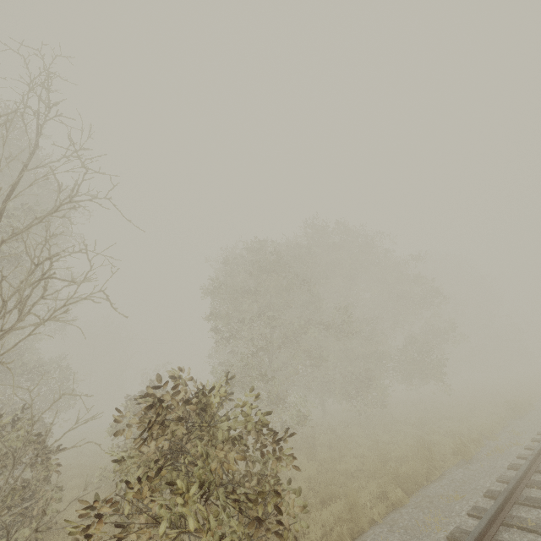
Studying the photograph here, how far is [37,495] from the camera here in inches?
255

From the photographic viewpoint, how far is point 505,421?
39.4ft

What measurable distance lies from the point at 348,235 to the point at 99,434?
88.9 feet

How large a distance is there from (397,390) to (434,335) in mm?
12341

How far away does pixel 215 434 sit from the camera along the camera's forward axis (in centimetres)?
562

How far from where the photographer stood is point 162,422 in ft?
12.7

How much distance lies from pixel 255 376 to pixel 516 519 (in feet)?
29.6

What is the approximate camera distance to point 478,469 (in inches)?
295

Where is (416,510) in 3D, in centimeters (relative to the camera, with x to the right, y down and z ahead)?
(315, 517, 584)

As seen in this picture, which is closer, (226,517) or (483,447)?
(226,517)

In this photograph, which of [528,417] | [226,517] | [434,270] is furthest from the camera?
[434,270]

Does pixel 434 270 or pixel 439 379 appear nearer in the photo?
pixel 439 379

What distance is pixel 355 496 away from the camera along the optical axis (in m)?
6.08

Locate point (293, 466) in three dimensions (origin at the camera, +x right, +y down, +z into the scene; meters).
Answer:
(0.40, 3.36, 4.65)

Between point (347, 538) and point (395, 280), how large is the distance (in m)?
21.0

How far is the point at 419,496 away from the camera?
641 centimetres

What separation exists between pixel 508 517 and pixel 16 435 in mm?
10213

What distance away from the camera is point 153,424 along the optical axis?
366cm

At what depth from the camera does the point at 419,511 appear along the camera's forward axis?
575cm

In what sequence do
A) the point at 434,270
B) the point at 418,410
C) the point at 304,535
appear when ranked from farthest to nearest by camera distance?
the point at 434,270 > the point at 418,410 > the point at 304,535

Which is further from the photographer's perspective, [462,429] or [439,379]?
[439,379]

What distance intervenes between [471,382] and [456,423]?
72.4ft

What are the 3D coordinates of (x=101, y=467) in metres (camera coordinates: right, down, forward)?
(-6.32, 7.37, 10.09)
